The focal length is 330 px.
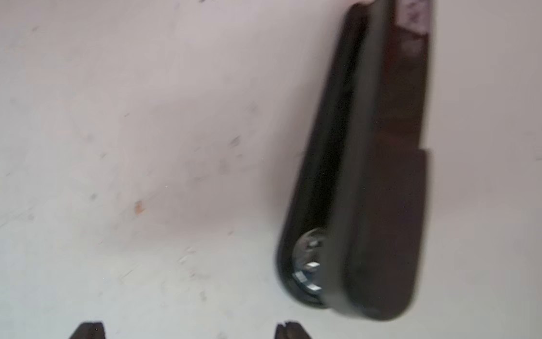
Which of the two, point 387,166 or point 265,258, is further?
point 265,258

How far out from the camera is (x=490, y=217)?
0.207 meters

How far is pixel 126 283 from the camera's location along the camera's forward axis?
164 mm

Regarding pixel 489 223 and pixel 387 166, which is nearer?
pixel 387 166

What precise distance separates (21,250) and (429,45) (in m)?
0.229

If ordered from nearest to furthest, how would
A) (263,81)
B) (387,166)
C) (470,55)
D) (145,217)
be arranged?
(387,166) → (145,217) → (263,81) → (470,55)

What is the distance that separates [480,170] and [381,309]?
0.115m

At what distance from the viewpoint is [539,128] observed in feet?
0.714

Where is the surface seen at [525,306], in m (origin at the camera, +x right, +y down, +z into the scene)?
(0.128, 0.066, 0.207)

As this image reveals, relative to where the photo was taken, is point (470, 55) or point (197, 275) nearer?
point (197, 275)

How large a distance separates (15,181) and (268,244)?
0.471ft

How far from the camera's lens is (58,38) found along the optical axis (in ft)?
0.545

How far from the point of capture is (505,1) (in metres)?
0.223

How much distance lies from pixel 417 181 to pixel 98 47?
0.568 ft

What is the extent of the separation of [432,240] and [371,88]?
0.298 feet

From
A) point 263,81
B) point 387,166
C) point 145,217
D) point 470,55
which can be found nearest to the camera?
point 387,166

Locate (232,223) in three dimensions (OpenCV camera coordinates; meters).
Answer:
(-0.022, 0.027, 0.178)

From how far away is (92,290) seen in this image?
0.159 meters

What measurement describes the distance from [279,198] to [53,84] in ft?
0.466

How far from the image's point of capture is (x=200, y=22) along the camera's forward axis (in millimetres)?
185

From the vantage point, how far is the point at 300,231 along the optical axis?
0.576ft

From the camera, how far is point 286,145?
188 mm

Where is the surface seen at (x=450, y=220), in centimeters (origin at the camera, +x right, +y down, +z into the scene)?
(9.3, 2.5, 20.3)
